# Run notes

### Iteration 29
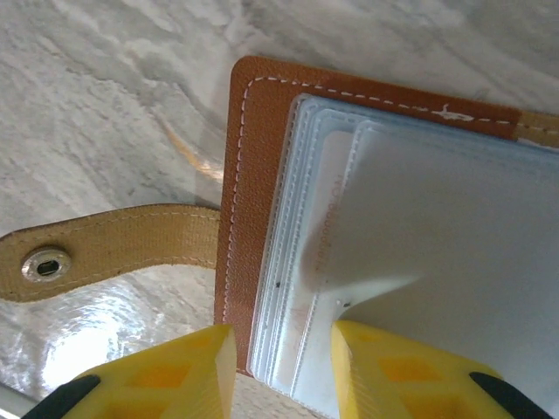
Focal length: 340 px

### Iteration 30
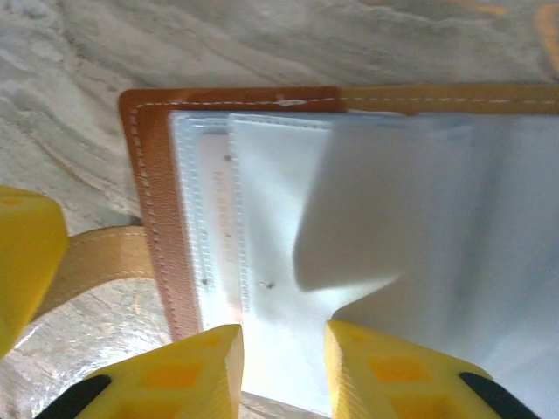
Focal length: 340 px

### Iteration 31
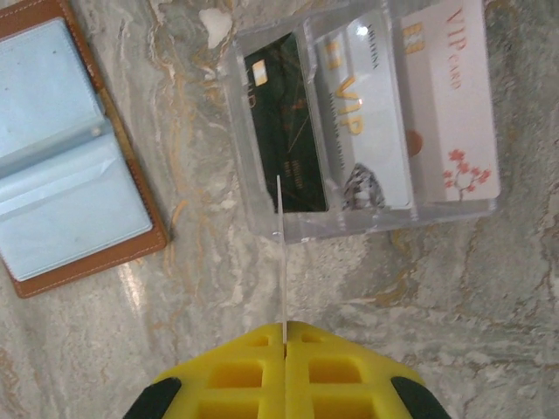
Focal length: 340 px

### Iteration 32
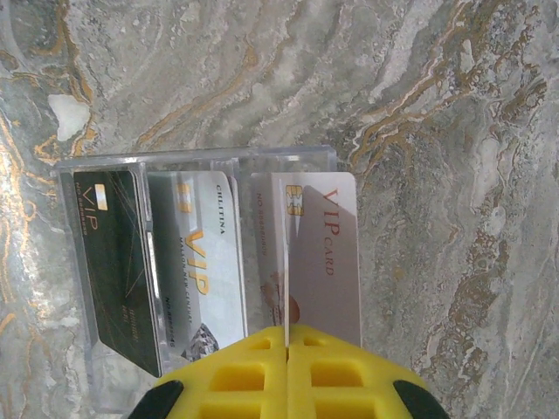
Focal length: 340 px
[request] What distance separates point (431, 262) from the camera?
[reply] about 19.6 cm
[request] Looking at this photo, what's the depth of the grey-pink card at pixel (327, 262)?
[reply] about 9.4 cm
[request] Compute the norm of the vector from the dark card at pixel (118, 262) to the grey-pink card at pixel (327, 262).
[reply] about 9.5 cm
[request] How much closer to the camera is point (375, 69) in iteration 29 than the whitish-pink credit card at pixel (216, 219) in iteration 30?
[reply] 2.4 cm
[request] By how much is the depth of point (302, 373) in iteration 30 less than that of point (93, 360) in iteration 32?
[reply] 7.2 cm
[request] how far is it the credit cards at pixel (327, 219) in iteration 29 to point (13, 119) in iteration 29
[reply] about 10.0 cm
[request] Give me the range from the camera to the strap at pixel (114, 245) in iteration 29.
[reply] about 9.6 cm
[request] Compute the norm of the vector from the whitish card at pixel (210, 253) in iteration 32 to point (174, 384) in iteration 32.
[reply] about 7.2 cm
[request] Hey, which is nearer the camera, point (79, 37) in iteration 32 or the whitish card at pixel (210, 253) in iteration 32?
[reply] the whitish card at pixel (210, 253) in iteration 32
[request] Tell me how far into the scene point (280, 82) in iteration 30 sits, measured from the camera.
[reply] about 8.1 cm
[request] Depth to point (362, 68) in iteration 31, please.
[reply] about 15.4 cm
